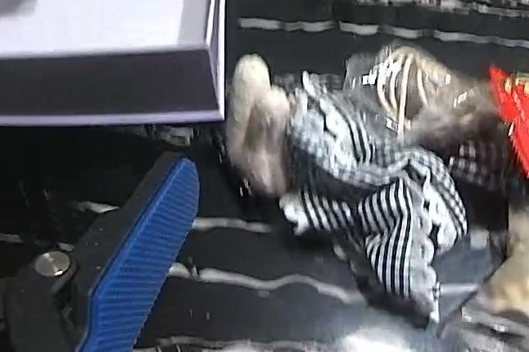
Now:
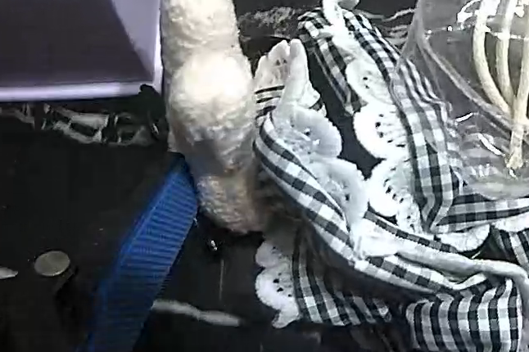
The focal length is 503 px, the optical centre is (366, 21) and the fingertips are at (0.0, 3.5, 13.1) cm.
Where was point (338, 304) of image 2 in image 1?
[326, 213]
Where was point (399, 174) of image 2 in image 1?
[346, 143]
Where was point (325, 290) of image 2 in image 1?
[319, 206]
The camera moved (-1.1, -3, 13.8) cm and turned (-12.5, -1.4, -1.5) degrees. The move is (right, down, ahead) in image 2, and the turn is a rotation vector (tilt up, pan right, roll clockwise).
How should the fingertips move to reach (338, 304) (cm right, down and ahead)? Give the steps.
Same point in image 1: (326, 213)
Lens distortion: significant, but it mostly cancels in the depth
Without the rotation = (326, 213) rotated by (12.5, 1.4, 1.5) degrees = (337, 94)
Shift in y = 94 - 304 = -210 px
Pixels from centre = 94 - 21 = 73 px
Depth = (focal length × move down - pixels from centre × move ahead) / shift = (503 × (-3) - 73 × 13.8) / (-210) = (-1509 - 1007.4) / (-210) = -2516.4 / (-210) = 12.0 cm
Right of the camera ≈ -0.7 cm
Down from the camera ≈ 7.6 cm
Offset = (right, down, depth) - fingertips = (-0.7, 7.6, 12.0) - (0.0, 3.5, 13.1) = (-0.7, 4.1, -1.1) cm
Between the fingers? no
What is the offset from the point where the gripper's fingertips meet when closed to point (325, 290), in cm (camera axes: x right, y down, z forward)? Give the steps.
Same point in image 1: (319, 206)
Lens distortion: significant, but it mostly cancels in the depth
Without the rotation = (319, 206) rotated by (12.5, 1.4, 1.5) degrees = (330, 88)
Shift in y = 88 - 290 = -202 px
Pixels from centre = 88 - 21 = 67 px
Depth = (focal length × move down - pixels from centre × move ahead) / shift = (503 × (-3) - 67 × 13.8) / (-202) = (-1509 - 924.6) / (-202) = -2433.6 / (-202) = 12.0 cm
Right of the camera ≈ -1.1 cm
Down from the camera ≈ 7.1 cm
Offset = (right, down, depth) - fingertips = (-1.1, 7.1, 12.0) - (0.0, 3.5, 13.1) = (-1.1, 3.6, -1.1) cm
Between the fingers? no
